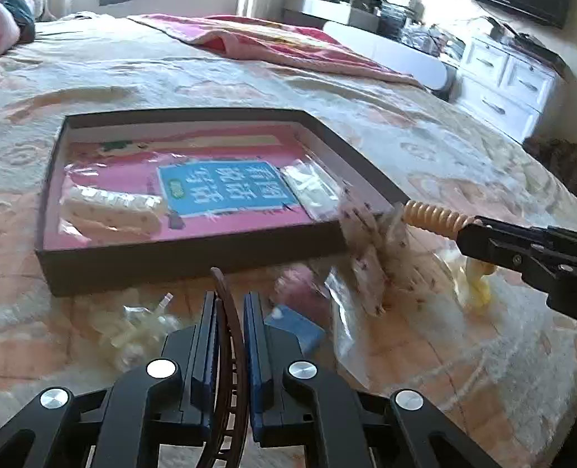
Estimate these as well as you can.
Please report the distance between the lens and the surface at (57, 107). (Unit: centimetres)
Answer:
38.9
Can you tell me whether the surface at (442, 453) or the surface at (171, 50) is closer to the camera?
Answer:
surface at (442, 453)
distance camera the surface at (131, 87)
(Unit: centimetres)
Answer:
46.2
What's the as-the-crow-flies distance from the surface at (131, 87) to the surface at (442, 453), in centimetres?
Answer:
56.2
